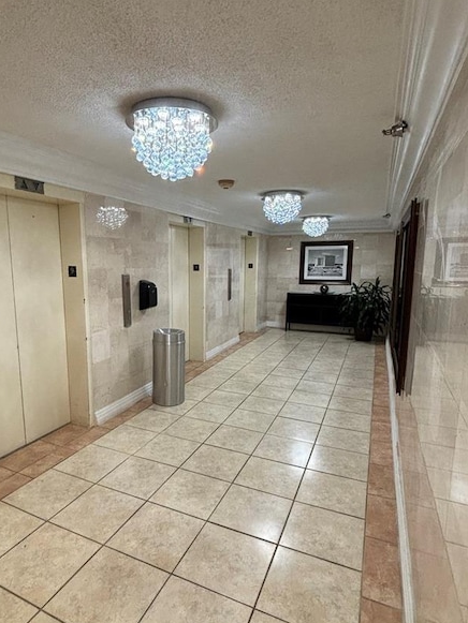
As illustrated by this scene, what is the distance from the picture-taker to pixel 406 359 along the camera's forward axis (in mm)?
3011

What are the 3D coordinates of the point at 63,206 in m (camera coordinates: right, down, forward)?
(-1.50, -0.91, 3.06)

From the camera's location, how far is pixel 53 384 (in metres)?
3.16

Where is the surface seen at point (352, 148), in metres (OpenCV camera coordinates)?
(0.80, -1.13, 2.69)

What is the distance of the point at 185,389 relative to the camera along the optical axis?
4209 mm

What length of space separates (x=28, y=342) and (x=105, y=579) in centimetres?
196

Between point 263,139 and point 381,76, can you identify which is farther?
point 263,139

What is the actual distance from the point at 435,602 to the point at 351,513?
3.60ft

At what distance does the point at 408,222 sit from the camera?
3690 mm

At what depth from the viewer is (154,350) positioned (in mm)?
3819

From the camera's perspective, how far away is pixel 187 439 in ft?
10.3

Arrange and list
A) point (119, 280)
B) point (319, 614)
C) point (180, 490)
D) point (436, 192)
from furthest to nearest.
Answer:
point (119, 280) → point (180, 490) → point (436, 192) → point (319, 614)

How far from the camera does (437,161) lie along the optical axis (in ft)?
6.88

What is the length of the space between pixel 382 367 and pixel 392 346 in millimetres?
536

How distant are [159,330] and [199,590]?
2581mm

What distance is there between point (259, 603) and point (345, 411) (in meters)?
2.50

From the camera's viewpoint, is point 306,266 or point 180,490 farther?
point 306,266

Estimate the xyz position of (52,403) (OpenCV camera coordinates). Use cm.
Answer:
(-169, 86, 316)

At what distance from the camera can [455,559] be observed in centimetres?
107

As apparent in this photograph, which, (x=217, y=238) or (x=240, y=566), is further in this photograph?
(x=217, y=238)

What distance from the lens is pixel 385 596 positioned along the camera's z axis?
176 cm

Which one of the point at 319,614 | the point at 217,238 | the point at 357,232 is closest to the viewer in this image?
the point at 319,614

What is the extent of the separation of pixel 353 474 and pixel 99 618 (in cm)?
193
